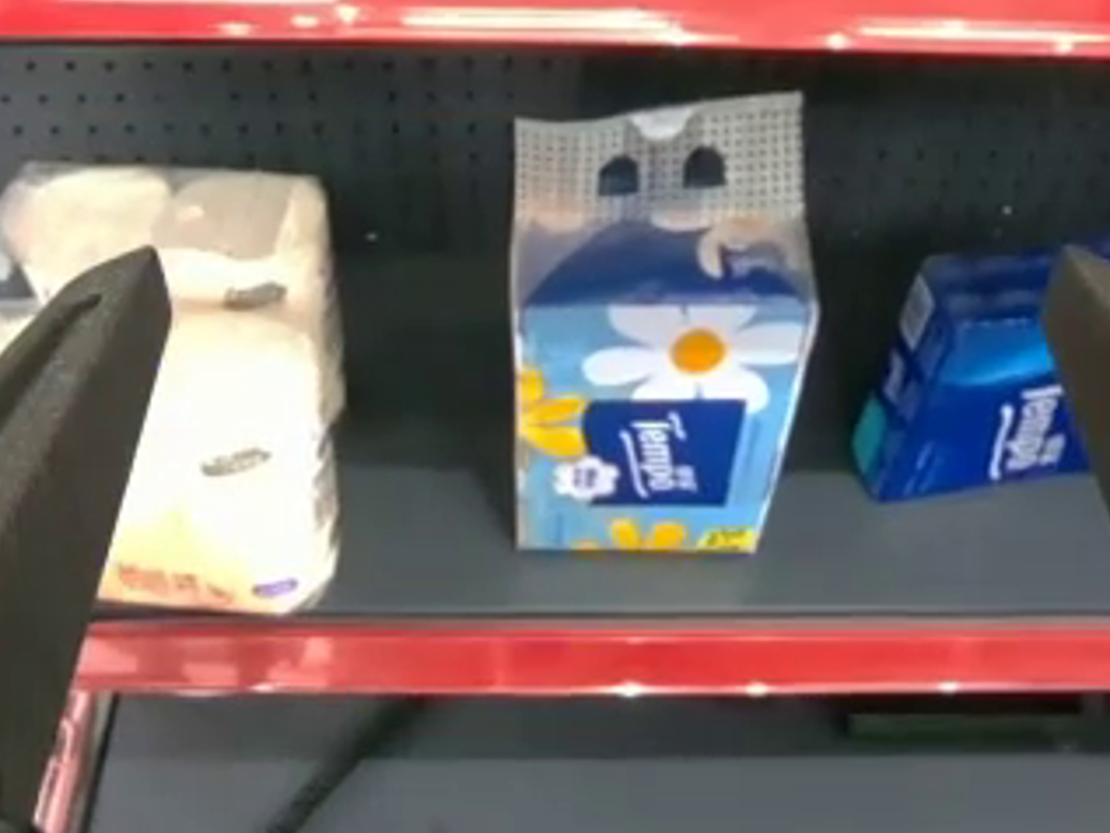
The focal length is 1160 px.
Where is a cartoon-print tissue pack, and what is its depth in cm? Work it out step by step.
Location: (667, 292)
Edge pixels: (516, 323), (814, 323)
Size in pixels = 814 - 516 = 298 px
Real size ≈ 13.1 cm
Distance from the camera = focal length · real size / size in pixels = 1160 · 13.1 / 298 = 51.0 cm
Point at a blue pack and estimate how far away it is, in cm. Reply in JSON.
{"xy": [961, 428], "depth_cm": 62.6}
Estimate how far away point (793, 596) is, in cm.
63.4
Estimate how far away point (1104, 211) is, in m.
0.778
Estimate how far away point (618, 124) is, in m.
0.500
